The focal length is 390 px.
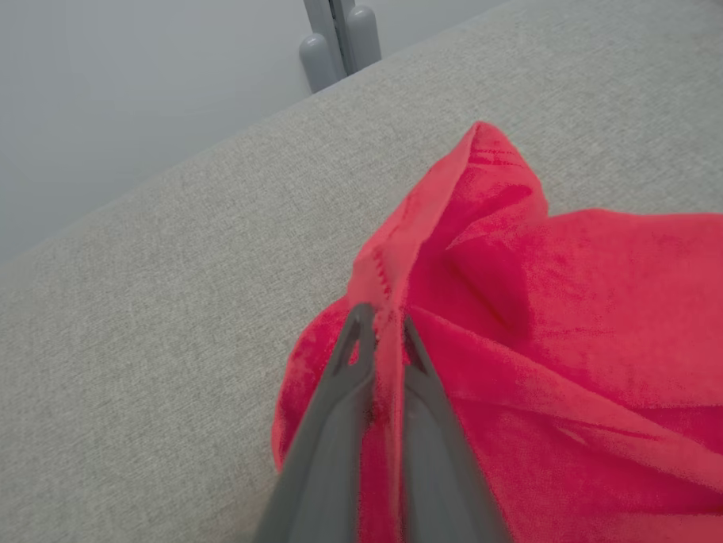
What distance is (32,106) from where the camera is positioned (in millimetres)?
394

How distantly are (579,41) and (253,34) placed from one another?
0.361 m

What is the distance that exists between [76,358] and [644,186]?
281 mm

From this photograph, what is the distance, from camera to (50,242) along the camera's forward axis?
0.809ft

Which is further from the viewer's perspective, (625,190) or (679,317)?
(625,190)

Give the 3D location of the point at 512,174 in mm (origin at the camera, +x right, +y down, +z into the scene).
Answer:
(63, -40, 158)

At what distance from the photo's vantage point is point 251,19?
43.0 cm

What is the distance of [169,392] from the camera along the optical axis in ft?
0.570

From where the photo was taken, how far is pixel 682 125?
0.599ft

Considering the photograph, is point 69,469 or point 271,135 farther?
point 271,135

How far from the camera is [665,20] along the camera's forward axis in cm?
22.3

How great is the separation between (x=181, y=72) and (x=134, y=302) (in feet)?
1.136

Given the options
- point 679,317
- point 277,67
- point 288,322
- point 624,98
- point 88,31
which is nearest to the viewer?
point 679,317

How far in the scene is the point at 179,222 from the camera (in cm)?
22.4

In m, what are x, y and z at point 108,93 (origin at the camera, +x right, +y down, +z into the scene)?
(-0.269, -0.189, 0.419)

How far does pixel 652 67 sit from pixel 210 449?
0.295 meters

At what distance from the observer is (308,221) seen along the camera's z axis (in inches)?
7.94

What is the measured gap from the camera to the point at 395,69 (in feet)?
0.837

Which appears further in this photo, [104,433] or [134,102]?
[134,102]

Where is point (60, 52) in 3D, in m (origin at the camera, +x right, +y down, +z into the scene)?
(-0.286, -0.207, 0.369)

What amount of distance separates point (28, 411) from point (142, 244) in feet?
0.309

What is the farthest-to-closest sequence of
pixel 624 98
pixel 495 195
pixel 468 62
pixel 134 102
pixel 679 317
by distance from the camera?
pixel 134 102 → pixel 468 62 → pixel 624 98 → pixel 495 195 → pixel 679 317

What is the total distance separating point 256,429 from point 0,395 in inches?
5.51
